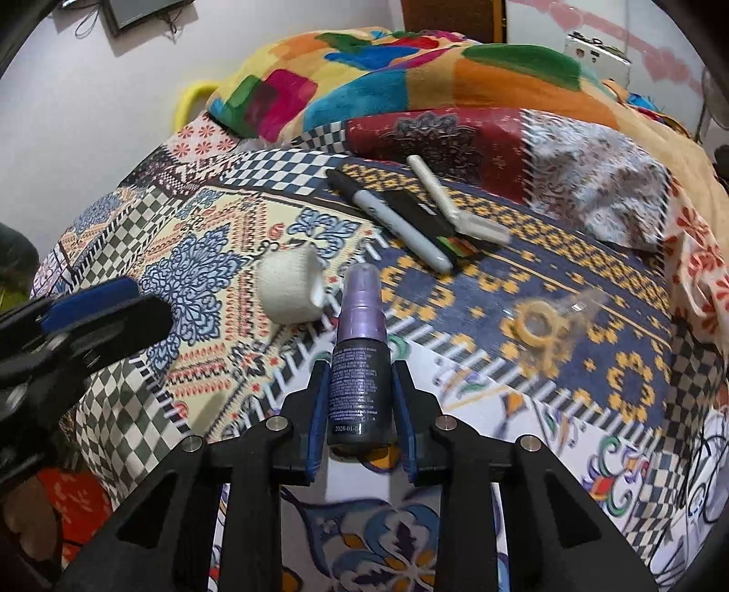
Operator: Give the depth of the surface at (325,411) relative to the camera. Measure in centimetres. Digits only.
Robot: 9.4
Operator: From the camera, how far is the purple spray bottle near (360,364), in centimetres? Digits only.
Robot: 10.8
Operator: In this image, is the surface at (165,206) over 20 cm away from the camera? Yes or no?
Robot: yes
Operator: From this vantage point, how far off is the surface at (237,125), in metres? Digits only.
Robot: 0.473
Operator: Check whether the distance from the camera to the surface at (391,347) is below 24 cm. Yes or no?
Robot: yes
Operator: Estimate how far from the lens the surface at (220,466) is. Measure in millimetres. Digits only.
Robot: 62
